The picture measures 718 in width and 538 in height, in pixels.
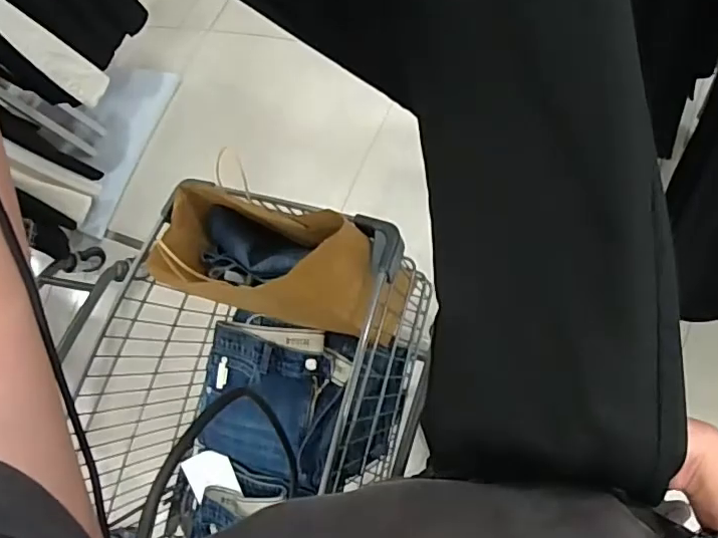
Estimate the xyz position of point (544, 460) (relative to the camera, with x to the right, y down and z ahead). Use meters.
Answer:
(0.120, 0.124, 0.375)

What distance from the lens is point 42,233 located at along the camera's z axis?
1.70 m

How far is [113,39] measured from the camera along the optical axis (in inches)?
65.85

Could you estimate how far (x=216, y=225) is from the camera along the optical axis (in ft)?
2.91

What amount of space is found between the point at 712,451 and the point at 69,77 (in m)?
1.75

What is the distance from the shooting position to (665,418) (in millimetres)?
338

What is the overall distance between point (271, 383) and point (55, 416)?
70.5 cm

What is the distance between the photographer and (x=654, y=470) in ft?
1.15

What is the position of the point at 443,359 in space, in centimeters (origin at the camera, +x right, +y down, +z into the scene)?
(5.9, 6.4, 42.7)

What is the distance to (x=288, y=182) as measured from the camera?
189.8cm

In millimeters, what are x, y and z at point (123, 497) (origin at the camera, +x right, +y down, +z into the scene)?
(-416, 363, 946)

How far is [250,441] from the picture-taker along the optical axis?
94.3 centimetres

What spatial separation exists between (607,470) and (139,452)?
33.04 inches

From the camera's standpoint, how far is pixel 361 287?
81.4cm

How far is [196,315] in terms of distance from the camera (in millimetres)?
1072
